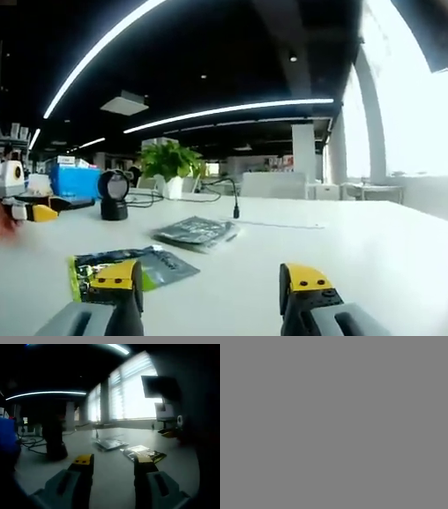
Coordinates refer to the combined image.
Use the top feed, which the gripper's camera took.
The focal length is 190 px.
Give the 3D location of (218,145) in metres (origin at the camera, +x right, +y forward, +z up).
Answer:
(-0.165, 5.487, 0.675)

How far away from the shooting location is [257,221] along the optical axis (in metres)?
0.487

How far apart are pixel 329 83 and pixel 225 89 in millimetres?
2131

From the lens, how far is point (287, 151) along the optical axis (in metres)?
5.309

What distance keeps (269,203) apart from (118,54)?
10.272 feet

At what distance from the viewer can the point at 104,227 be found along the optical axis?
346mm

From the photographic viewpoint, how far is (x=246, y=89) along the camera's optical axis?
11.762 ft

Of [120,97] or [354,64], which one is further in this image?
[120,97]

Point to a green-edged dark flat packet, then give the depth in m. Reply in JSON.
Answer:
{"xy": [163, 265], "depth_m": 0.213}

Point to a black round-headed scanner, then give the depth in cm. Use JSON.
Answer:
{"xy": [113, 196], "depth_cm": 42.4}

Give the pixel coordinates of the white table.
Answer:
(383,257)

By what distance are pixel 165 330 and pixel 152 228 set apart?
313 millimetres

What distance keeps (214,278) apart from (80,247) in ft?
0.749

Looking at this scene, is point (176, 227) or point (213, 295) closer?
point (213, 295)

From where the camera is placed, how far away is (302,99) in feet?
11.826

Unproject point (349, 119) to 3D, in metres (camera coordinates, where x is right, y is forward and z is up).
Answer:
(2.500, 3.027, 0.986)

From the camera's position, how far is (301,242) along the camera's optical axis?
1.010 feet

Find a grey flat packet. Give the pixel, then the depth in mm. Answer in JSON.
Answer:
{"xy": [196, 231], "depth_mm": 349}

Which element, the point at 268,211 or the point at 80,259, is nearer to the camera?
the point at 80,259

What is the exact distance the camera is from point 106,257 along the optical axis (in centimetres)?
20.2

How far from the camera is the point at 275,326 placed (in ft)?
0.350
